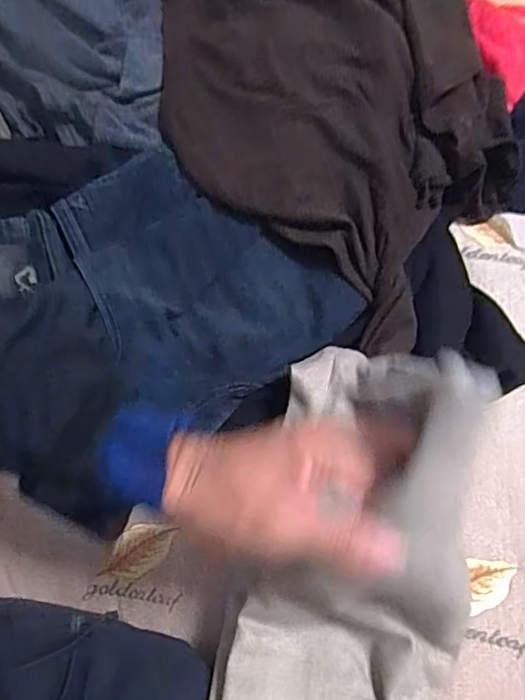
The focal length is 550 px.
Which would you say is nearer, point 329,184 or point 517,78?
point 329,184

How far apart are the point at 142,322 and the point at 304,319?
16.2 centimetres

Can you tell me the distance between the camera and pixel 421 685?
41.4cm

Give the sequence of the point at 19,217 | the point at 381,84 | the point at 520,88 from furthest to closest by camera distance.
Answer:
the point at 520,88 → the point at 381,84 → the point at 19,217

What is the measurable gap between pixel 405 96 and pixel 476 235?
171 millimetres

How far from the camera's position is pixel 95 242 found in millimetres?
578

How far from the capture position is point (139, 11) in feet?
2.315

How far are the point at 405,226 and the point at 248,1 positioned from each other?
0.976 feet

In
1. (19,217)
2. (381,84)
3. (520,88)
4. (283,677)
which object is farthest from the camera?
(520,88)

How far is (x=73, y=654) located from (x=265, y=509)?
0.247 m

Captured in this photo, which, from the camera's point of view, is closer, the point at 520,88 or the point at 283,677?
the point at 283,677

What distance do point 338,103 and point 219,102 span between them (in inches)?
4.61

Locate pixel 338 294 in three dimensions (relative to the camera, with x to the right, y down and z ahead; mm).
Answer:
(73, -46, 577)

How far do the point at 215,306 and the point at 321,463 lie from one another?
0.329 m

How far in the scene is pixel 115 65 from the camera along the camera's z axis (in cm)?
66.5

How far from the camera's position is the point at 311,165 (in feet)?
1.878

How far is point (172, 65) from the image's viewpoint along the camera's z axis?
0.639 m

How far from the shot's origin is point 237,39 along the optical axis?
2.157 feet

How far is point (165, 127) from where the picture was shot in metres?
0.637

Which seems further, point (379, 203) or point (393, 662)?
point (379, 203)

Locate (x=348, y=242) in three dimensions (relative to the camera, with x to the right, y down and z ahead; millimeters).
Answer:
(81, -93, 574)

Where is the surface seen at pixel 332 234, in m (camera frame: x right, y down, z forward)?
(0.066, -0.100, 0.572)

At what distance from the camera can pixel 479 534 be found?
20.19 inches
